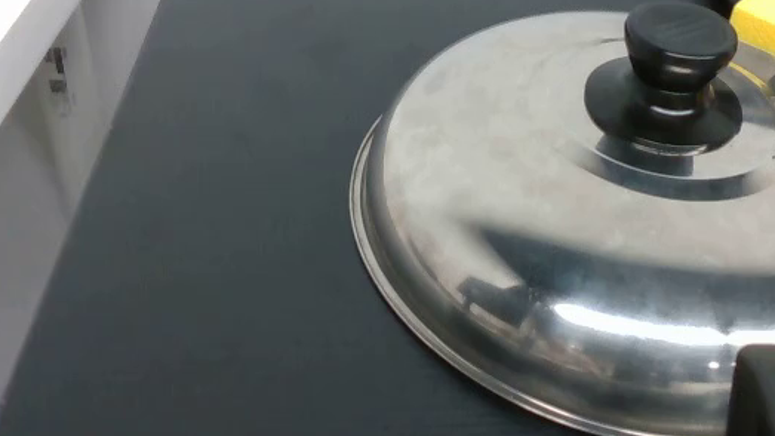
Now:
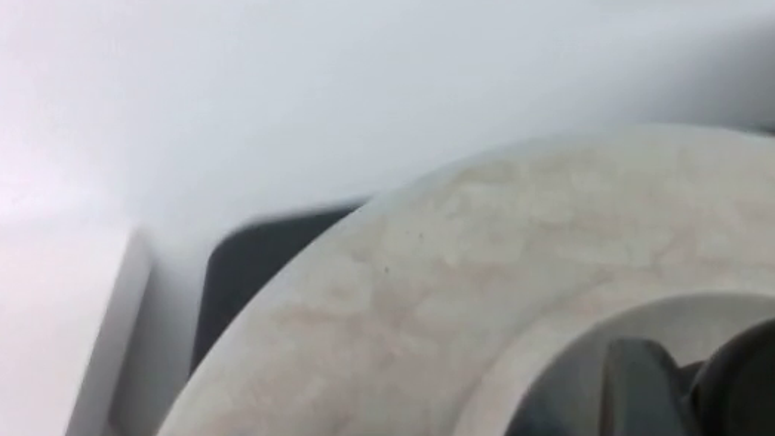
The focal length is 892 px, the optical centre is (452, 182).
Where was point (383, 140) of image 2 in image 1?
out of view
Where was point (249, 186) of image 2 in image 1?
out of view
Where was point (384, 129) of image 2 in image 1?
out of view
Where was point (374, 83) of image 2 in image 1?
out of view
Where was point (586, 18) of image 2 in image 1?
out of view
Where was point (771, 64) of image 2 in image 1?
out of view
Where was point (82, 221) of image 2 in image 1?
out of view
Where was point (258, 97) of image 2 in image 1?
out of view
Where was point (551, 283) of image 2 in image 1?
out of view
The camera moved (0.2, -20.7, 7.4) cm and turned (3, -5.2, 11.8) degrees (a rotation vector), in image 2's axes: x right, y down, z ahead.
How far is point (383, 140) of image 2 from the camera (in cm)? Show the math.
Same point in image 1: out of view, so can't triangulate
Depth by eye ≈ 53.2 cm
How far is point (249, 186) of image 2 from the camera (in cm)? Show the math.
Same point in image 1: out of view, so can't triangulate
Depth by eye ≈ 55.5 cm
